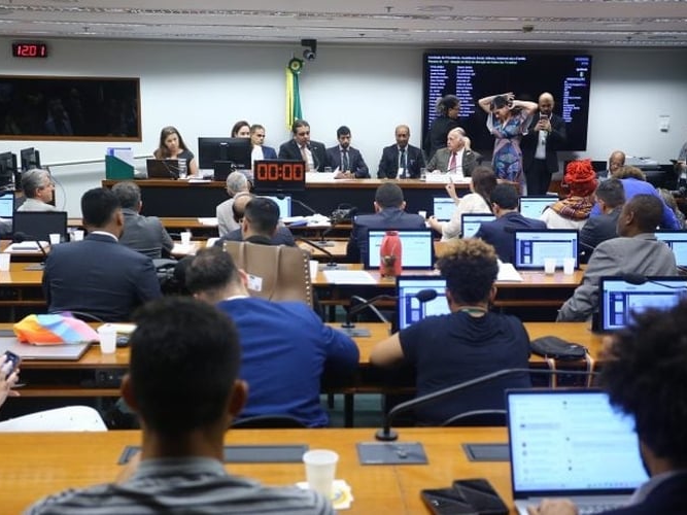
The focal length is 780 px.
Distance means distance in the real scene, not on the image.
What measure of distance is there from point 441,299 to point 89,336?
1.61m

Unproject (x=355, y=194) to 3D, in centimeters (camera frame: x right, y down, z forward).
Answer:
(13, -68, 839)

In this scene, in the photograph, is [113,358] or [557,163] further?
[557,163]

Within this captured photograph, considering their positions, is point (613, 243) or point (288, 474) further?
point (613, 243)

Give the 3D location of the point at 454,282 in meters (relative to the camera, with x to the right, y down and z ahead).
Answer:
(0.40, 0.09, 2.78)

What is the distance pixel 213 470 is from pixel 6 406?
116 inches

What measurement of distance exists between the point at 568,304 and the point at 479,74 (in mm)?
7789

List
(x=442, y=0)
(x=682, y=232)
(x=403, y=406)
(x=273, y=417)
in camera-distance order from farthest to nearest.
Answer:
(x=442, y=0), (x=682, y=232), (x=273, y=417), (x=403, y=406)

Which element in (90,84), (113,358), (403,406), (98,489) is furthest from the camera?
(90,84)

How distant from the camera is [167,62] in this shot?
1137 centimetres

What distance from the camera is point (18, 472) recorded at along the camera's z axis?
6.95ft

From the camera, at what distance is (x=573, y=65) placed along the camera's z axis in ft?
37.4

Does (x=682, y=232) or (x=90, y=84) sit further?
(x=90, y=84)

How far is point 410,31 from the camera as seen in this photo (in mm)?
9965

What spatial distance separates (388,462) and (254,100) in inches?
389

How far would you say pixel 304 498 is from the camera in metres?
1.23

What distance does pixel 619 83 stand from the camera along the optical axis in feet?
38.9

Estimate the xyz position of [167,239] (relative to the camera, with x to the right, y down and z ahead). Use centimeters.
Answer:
(-131, -13, 580)

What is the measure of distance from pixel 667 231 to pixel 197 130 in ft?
26.0

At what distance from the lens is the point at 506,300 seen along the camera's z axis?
500cm

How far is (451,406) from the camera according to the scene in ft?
8.66

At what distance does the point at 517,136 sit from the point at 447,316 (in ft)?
23.0

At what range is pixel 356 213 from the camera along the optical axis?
8328 mm
